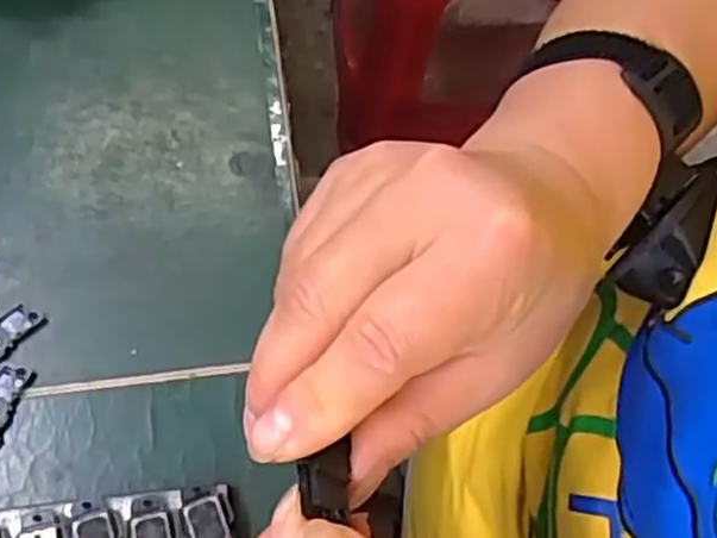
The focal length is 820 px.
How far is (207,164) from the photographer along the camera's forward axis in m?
0.326

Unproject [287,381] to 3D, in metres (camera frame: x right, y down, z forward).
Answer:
(-0.018, 0.028, 0.204)

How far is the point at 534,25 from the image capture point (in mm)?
1313

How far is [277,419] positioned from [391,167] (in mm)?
69

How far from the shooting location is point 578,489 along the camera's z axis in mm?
305

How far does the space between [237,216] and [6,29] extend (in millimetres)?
138

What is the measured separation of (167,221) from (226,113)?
52mm

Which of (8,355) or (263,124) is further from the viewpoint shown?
(263,124)

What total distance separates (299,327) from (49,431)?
0.437 feet

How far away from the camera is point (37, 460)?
281mm

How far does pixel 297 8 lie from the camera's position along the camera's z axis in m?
1.282

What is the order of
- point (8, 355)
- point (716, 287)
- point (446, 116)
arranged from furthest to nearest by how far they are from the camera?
point (446, 116), point (8, 355), point (716, 287)

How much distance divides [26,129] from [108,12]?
0.064 metres

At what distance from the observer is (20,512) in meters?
0.268

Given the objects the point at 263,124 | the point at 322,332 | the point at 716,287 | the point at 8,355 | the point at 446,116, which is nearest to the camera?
the point at 322,332

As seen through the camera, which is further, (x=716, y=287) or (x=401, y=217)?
(x=716, y=287)

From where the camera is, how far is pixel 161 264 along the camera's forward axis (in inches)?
12.22

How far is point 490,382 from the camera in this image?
0.711ft

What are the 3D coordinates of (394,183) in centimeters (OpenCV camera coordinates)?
(0.9, -2.1, 20.5)

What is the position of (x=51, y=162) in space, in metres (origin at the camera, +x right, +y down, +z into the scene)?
(-0.122, -0.042, 0.326)

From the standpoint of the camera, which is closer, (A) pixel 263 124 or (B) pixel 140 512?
(B) pixel 140 512

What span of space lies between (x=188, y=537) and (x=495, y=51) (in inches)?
44.05

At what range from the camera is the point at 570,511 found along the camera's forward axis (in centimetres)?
30.4
